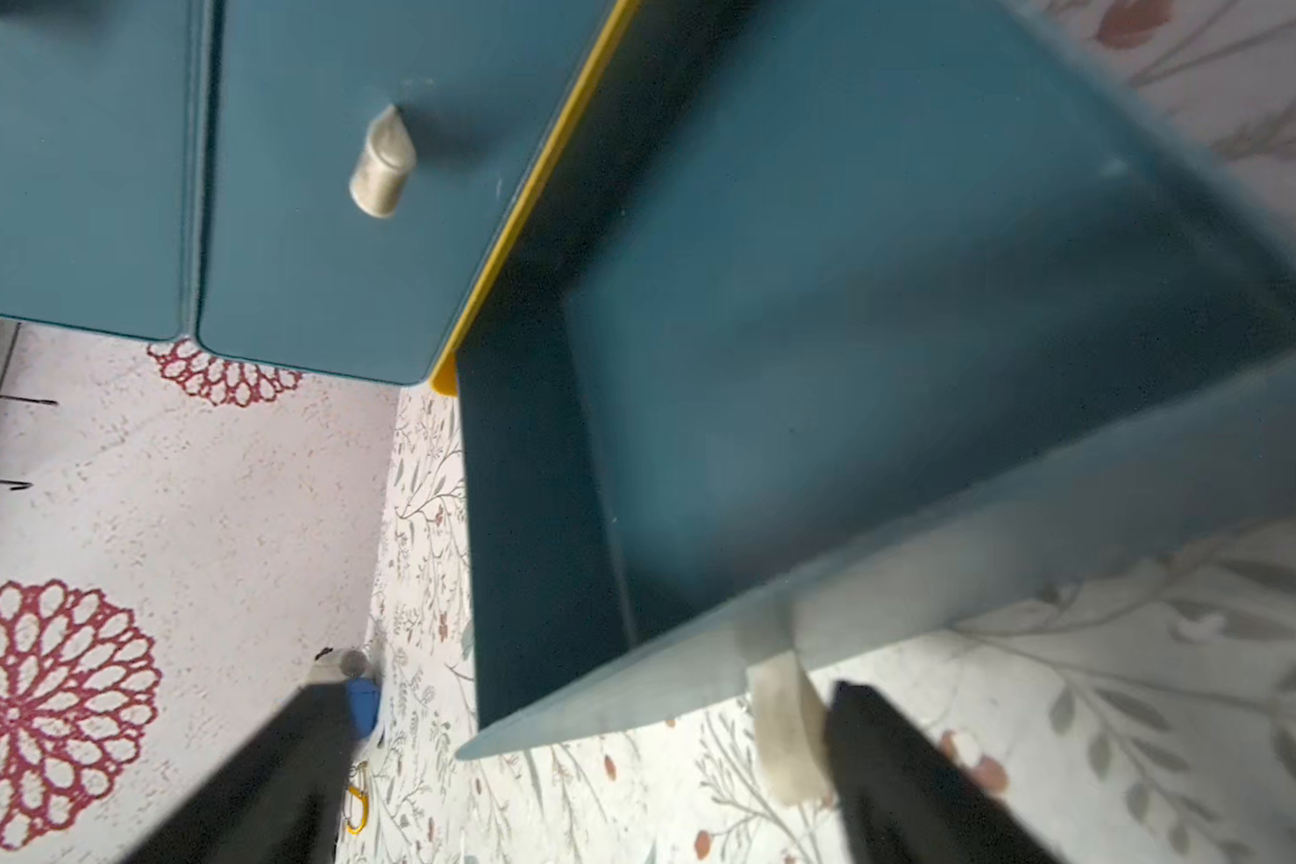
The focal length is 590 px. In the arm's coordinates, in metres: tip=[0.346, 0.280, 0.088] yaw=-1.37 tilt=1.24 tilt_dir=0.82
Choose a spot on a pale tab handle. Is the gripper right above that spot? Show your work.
Pale tab handle: pixel (789, 713)
Where the gripper would land: (760, 716)
Offset right in the image: about 0.007 m
Offset up in the image: about 0.002 m
Image right, in the arm's axes = (cos(yaw), sin(yaw)) = (cos(-1.37), sin(-1.37)) = (0.199, -0.980)
Image up, in the arm's axes = (-sin(yaw), cos(yaw)) = (0.980, 0.199)
Move = offset right * image right + offset up * image up = 0.007 * (0.199, -0.980) + 0.002 * (0.980, 0.199) = (0.003, -0.006) m
Goal = tip + move = (0.346, 0.280) + (0.003, -0.006) = (0.349, 0.274) m
Distance to move = sqrt(0.003^2 + (-0.006)^2) = 0.007 m
Lined up (within 0.02 m)? 0.007 < 0.02, so yes
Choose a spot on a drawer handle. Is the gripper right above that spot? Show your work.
Drawer handle: pixel (386, 165)
Where the gripper would land: (760, 716)
Offset right in the image: about -0.012 m
Offset up in the image: about 0.099 m
Image right, in the arm's axes = (cos(yaw), sin(yaw)) = (cos(-1.37), sin(-1.37)) = (0.199, -0.980)
Image up, in the arm's axes = (-sin(yaw), cos(yaw)) = (0.980, 0.199)
Move = offset right * image right + offset up * image up = -0.012 * (0.199, -0.980) + 0.099 * (0.980, 0.199) = (0.095, 0.031) m
Goal = tip + move = (0.346, 0.280) + (0.095, 0.031) = (0.441, 0.311) m
Distance to move = sqrt(0.095^2 + 0.031^2) = 0.100 m
Lined up (within 0.02 m)? 0.100 >= 0.02, so no
